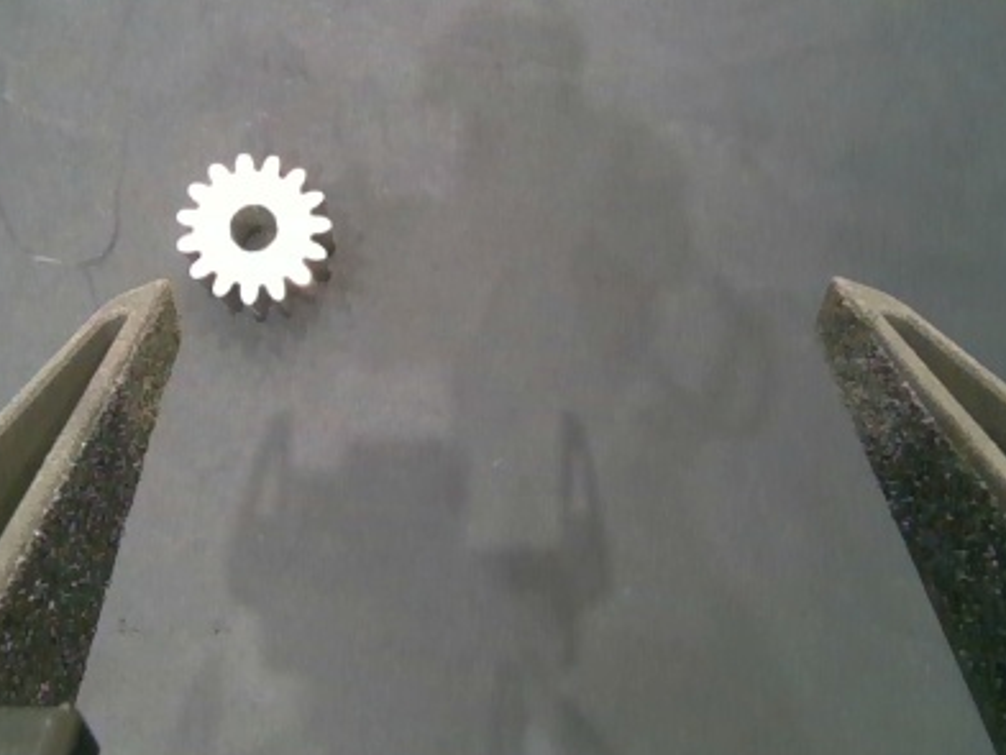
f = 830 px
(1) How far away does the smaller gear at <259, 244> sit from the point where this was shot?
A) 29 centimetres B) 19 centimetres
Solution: A) 29 centimetres
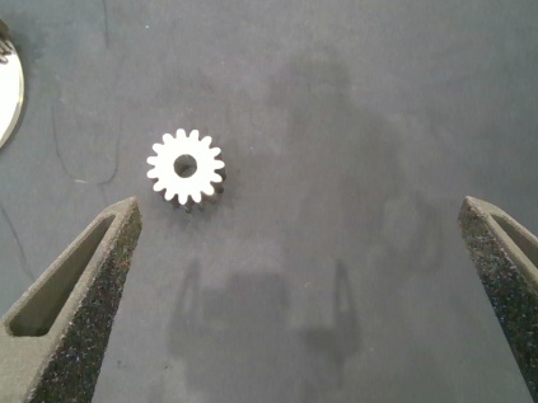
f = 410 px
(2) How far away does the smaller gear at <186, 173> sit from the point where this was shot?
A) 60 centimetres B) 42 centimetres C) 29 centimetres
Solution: C) 29 centimetres
